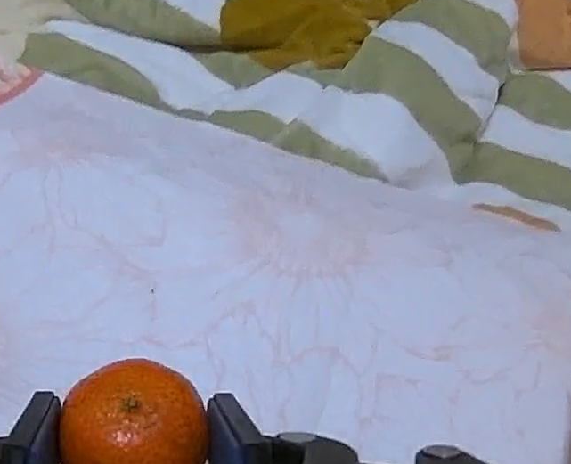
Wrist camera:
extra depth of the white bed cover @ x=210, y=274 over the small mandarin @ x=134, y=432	102 millimetres.
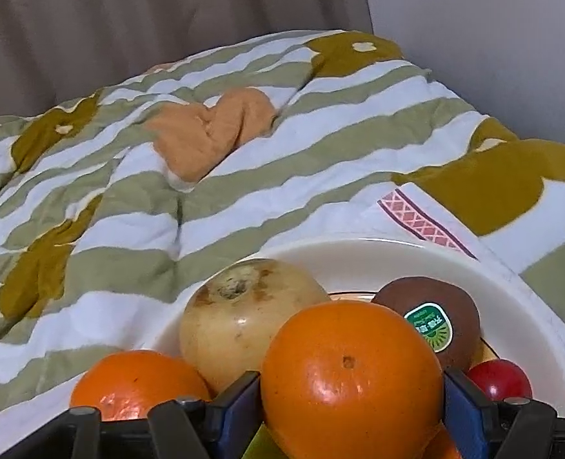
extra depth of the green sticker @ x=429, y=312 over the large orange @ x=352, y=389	68 millimetres.
